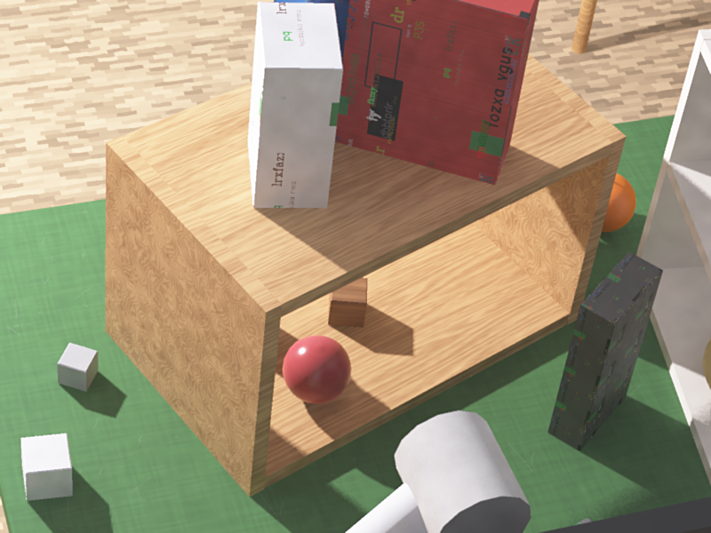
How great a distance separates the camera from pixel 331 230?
174.5 cm

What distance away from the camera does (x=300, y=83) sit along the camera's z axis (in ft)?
5.426

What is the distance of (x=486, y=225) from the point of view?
6.871ft

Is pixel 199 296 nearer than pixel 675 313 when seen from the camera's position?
Yes

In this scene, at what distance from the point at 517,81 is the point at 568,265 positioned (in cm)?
32.1

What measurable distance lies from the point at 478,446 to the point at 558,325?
0.754 meters

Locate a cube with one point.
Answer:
[46, 466]

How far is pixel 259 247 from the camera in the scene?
1722mm

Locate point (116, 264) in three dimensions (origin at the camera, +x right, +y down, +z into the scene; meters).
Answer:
(-0.230, -0.002, 1.888)

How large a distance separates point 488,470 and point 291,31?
53.5 centimetres

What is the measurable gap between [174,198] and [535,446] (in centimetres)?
44.9

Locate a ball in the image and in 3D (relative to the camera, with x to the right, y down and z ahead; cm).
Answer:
[316, 369], at (-3.7, 9.8, 187.0)

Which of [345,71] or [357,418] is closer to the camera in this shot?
[345,71]

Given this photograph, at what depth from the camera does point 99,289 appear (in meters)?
2.020

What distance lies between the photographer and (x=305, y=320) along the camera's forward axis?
1.993 metres

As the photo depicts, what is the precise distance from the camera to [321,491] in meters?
1.864

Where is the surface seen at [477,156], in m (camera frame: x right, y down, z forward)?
(0.111, -0.100, 1.787)

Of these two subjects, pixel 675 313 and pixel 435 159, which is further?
pixel 675 313

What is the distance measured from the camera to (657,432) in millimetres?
1955
